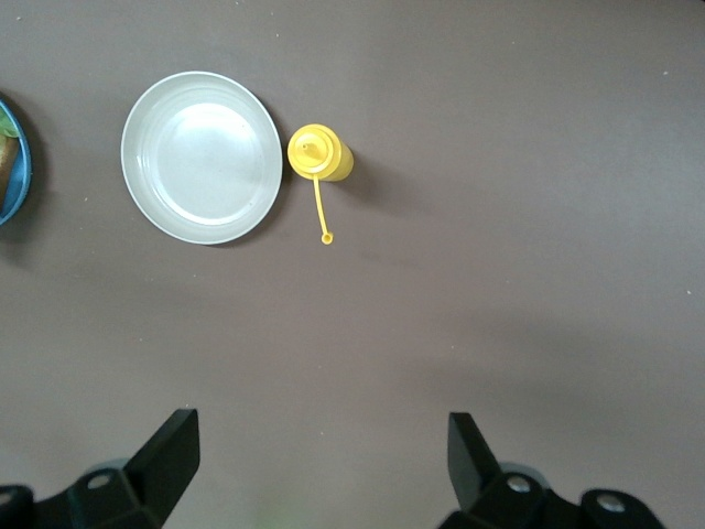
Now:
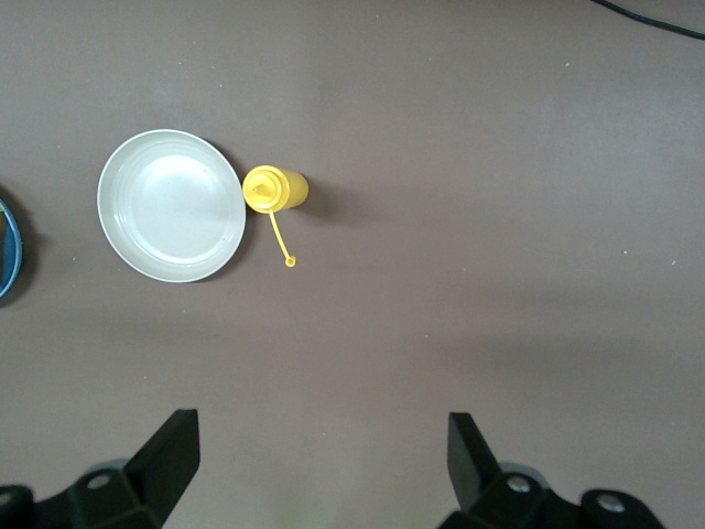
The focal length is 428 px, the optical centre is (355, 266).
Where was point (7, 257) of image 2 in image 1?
[12, 185]
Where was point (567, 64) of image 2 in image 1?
[666, 72]
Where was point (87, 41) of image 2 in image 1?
out of view
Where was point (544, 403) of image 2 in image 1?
[567, 441]
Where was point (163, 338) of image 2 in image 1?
[167, 301]
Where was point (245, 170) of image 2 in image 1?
[288, 131]
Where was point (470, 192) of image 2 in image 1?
[530, 197]
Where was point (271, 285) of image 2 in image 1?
[294, 264]
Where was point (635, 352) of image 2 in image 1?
[678, 403]
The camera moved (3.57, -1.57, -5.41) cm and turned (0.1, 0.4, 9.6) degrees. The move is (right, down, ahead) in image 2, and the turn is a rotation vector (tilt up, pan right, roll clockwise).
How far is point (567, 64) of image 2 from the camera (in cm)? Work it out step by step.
Same point in image 1: (666, 72)
Lens distortion: small
With the camera's turn undone = (666, 72) rotated by (-0.1, -0.4, -9.6) degrees = (625, 25)
Shift in x = 625 - 567 = 58 px
Pixels from centre = 625 - 355 = 270 px
Depth = (focal length * move right - pixels from centre * move ahead) / shift = (428 * 3.57 - 270 * (-5.41)) / 58 = (1527.96 - (-1460.7)) / 58 = 2988.66 / 58 = 51.5 cm
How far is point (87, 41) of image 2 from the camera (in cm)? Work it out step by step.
Same point in image 1: out of view, so can't triangulate
Estimated depth ≈ 54.4 cm
